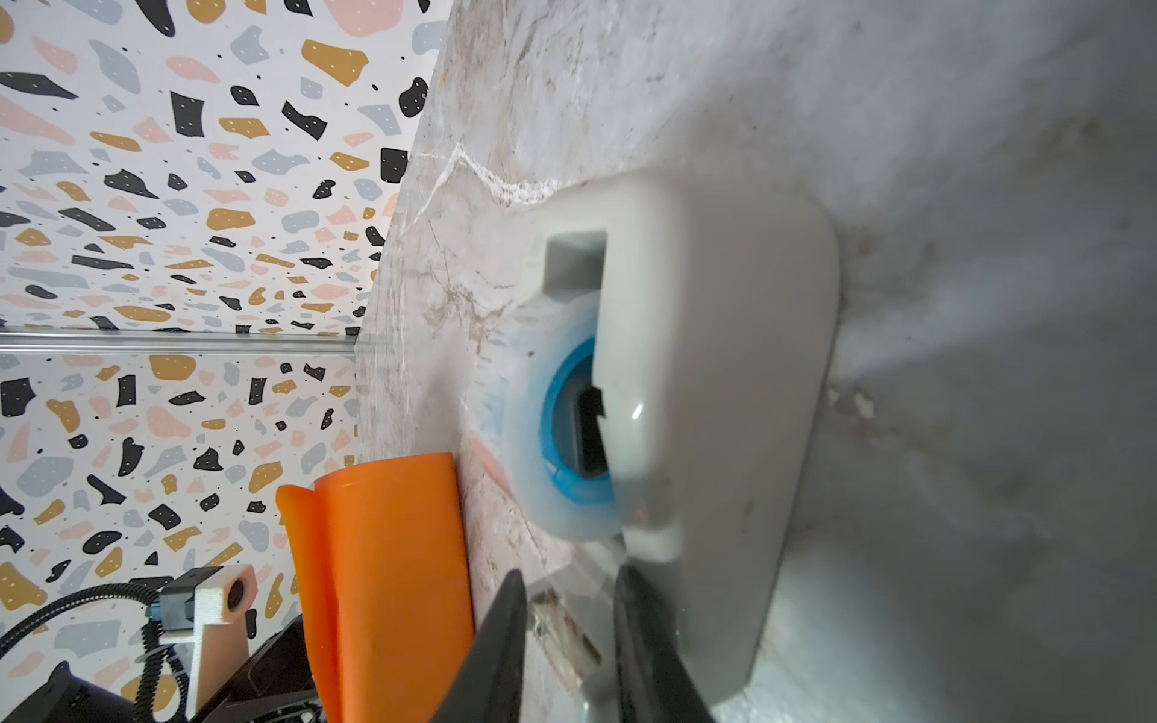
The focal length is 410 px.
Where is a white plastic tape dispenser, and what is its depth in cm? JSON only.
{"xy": [648, 375], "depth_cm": 6.8}
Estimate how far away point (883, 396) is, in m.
0.080
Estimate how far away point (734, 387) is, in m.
0.075
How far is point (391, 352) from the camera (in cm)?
52.1
